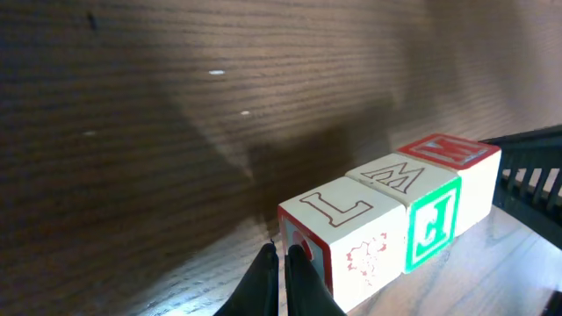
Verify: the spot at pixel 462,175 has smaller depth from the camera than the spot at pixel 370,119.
yes

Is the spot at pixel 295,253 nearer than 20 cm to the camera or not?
yes

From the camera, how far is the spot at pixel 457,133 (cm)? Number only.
21.3

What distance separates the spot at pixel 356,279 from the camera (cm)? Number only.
8.4

